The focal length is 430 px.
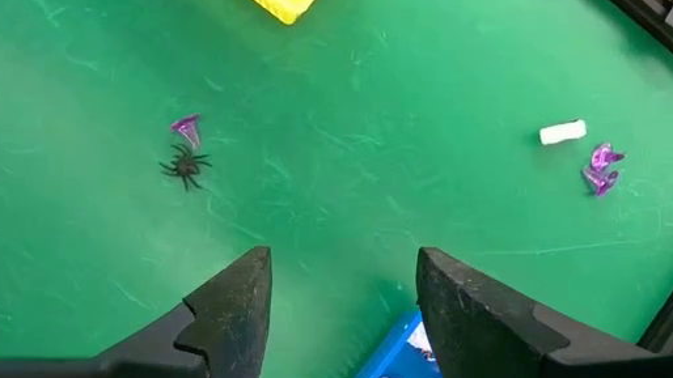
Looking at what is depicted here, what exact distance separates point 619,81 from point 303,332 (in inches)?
12.01

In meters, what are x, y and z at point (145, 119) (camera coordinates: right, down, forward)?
(-0.133, -0.048, 0.290)

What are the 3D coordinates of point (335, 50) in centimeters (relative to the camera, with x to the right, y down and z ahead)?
(-0.1, -10.0, 31.0)

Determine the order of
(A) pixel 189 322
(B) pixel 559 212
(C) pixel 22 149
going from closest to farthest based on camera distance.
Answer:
(A) pixel 189 322 < (C) pixel 22 149 < (B) pixel 559 212

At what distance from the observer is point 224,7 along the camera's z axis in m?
0.30

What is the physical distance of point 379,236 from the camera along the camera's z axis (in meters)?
0.31

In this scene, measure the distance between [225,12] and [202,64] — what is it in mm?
41

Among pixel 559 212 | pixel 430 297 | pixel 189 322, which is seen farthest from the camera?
pixel 559 212

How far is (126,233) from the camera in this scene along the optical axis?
285 millimetres

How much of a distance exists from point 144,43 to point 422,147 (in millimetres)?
210

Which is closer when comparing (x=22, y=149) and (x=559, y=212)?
(x=22, y=149)

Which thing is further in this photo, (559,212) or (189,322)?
(559,212)

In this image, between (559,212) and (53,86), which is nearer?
(53,86)

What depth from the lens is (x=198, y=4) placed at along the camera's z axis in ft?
0.98

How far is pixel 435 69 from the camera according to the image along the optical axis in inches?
12.54

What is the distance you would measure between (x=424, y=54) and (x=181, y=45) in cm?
17.5

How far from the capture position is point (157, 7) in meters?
0.29

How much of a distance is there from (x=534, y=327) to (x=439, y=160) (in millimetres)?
256

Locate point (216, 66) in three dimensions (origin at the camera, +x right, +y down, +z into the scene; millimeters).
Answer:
(-85, -87, 298)

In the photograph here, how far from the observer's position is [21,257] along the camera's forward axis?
0.28m

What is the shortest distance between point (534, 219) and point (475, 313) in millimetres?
275

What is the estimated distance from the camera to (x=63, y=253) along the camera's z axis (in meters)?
0.28

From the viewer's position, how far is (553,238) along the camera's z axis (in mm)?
325
